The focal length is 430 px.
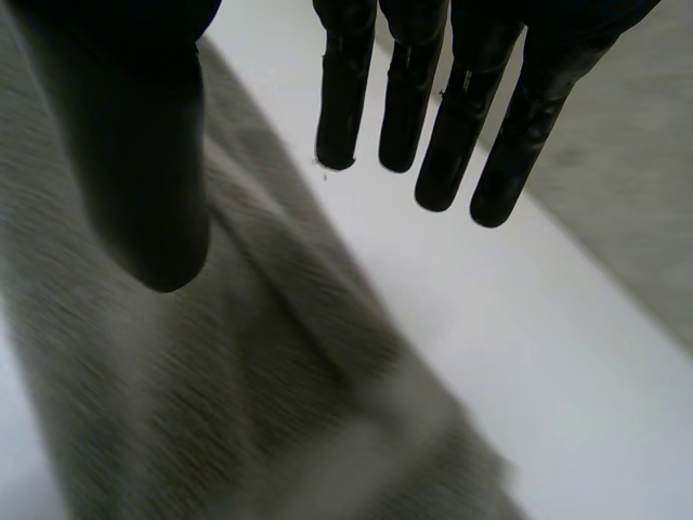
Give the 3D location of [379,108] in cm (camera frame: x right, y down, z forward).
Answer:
(5.0, -20.1, 58.2)

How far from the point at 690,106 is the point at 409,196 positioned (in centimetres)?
33.4

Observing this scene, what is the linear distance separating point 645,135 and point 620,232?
12.2 cm

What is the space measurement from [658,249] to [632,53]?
240mm

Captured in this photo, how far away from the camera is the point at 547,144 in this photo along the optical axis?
1.920 feet

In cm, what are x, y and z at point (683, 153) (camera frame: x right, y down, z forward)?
(39.9, -12.1, 49.3)

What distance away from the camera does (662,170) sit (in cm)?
51.0

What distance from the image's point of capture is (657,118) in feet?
1.646

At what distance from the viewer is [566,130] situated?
56.7 centimetres

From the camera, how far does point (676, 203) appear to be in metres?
0.508

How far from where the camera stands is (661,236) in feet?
1.725

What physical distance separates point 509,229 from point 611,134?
0.585 ft

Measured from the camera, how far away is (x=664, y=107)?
49.6 centimetres

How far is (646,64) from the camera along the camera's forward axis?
49.8 cm

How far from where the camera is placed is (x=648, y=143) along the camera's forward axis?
1.684 feet

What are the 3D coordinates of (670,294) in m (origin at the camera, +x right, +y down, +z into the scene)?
(0.414, 0.047, 0.532)

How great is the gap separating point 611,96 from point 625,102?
1.8cm

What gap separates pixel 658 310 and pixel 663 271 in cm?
5.2
